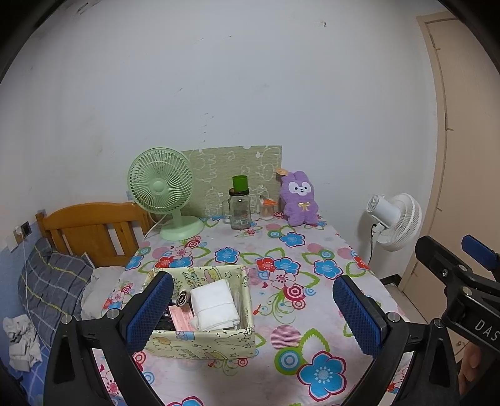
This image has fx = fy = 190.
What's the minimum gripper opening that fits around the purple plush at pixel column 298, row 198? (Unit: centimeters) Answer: 11.9 centimeters.
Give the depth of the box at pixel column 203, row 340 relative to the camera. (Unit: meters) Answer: 0.228 meters.
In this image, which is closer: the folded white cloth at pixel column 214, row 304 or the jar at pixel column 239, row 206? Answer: The folded white cloth.
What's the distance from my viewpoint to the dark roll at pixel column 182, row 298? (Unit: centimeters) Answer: 30.6 centimeters.
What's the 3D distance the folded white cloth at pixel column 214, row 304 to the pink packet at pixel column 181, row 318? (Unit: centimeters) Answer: 7.9 centimeters.
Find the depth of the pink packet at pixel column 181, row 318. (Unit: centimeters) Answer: 29.3 centimeters.
